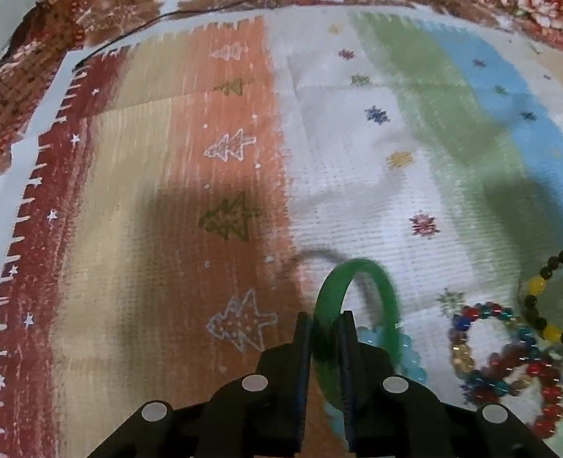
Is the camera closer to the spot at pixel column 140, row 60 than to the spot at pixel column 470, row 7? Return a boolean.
True
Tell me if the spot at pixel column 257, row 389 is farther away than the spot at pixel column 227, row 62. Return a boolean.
False
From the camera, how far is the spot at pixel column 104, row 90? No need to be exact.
315 millimetres.
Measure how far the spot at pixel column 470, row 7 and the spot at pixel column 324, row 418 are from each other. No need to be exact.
725 millimetres.
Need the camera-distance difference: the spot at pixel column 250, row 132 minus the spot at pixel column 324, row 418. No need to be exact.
109 millimetres.
